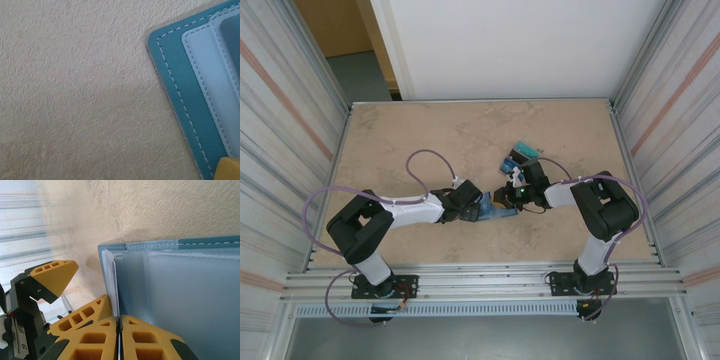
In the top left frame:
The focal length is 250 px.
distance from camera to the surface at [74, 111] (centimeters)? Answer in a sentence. The distance from the camera to the surface at [74, 111] is 10 centimeters.
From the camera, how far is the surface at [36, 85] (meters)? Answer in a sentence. The estimated depth of the surface at [36, 85] from the camera is 0.10 meters.
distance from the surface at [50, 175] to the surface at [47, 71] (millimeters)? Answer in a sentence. The actual distance between the surface at [50, 175] and the surface at [47, 71] is close to 41 millimeters.
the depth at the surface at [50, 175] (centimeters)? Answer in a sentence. From the lens, the surface at [50, 175] is about 10 centimeters away.
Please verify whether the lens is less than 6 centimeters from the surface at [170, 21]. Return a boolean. False
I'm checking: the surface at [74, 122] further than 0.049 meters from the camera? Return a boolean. True
